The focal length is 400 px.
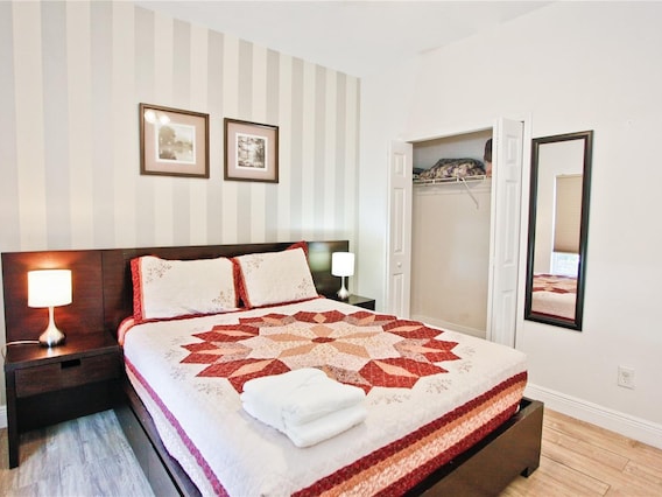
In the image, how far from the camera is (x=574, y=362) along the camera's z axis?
260 cm

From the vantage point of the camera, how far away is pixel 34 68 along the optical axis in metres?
2.47

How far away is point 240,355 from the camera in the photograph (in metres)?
1.89

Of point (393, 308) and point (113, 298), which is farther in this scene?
point (393, 308)

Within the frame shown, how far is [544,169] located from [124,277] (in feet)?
9.60

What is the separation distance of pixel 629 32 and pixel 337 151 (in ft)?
7.87

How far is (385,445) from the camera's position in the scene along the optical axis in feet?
4.25

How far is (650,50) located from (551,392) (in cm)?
219

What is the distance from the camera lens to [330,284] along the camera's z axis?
380 cm

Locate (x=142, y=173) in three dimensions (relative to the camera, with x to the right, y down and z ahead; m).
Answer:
(-1.32, -0.53, 2.87)

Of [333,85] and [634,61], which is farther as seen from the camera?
[333,85]

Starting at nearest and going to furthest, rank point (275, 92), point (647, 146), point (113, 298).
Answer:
point (647, 146)
point (113, 298)
point (275, 92)

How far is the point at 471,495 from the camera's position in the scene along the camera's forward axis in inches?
61.7

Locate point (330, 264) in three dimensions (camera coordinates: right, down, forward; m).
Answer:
(0.00, 0.15, 3.77)

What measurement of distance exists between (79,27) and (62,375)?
2098mm

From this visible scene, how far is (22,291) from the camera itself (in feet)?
7.92

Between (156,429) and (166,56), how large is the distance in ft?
8.11

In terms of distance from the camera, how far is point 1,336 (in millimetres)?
2462

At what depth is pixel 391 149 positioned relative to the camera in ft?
11.5

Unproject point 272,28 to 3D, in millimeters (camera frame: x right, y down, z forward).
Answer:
(-445, -1675, 3082)

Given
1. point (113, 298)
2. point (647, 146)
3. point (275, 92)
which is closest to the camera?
point (647, 146)

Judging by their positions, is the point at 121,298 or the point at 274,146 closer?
the point at 121,298

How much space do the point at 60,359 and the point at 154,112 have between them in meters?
1.71
